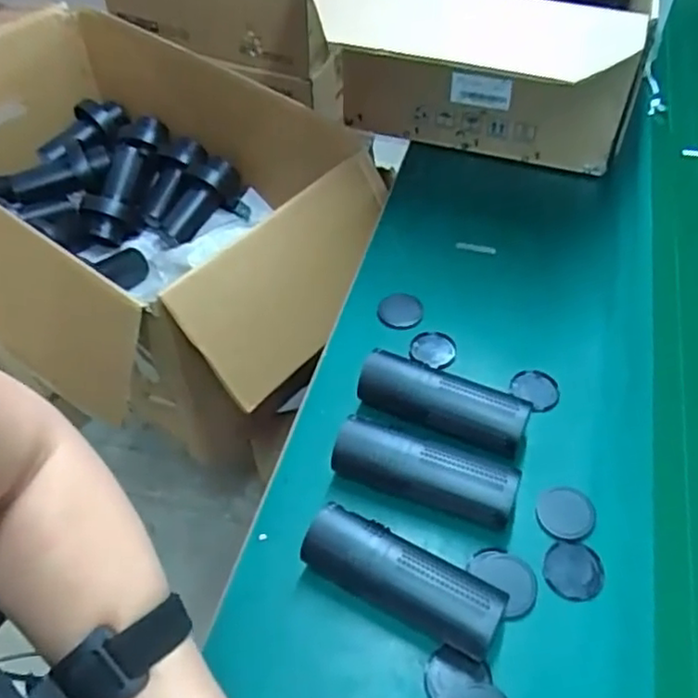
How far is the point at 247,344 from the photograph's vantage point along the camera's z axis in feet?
2.54

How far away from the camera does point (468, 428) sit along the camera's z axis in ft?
2.00

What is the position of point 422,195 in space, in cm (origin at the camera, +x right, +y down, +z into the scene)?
(9.9, -20.5, 87.8)

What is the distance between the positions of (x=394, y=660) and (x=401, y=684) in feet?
0.06

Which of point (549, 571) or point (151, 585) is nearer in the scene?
point (151, 585)

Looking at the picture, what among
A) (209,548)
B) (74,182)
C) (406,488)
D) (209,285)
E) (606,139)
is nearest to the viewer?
(406,488)

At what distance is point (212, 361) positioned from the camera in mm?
752

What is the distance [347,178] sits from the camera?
0.86 m

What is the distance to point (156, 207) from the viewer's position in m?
1.16

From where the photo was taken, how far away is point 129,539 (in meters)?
0.33

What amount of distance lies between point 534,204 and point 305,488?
1.707 ft

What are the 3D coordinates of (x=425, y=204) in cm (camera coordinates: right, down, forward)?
(10.2, -19.1, 86.7)

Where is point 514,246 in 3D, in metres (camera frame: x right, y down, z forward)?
(0.212, -0.131, 0.828)

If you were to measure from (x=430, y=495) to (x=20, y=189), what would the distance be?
3.026 feet

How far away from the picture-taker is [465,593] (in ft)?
1.59

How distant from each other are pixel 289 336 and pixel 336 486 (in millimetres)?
261

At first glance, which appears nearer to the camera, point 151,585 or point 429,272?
point 151,585

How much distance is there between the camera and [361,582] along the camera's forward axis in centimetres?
50.7

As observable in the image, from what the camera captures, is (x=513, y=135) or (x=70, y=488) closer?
(x=70, y=488)

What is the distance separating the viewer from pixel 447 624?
1.580 feet

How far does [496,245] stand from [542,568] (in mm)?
431

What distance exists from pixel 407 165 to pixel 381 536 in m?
0.58

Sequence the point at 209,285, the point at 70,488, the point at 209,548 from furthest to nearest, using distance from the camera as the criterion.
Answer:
1. the point at 209,548
2. the point at 209,285
3. the point at 70,488
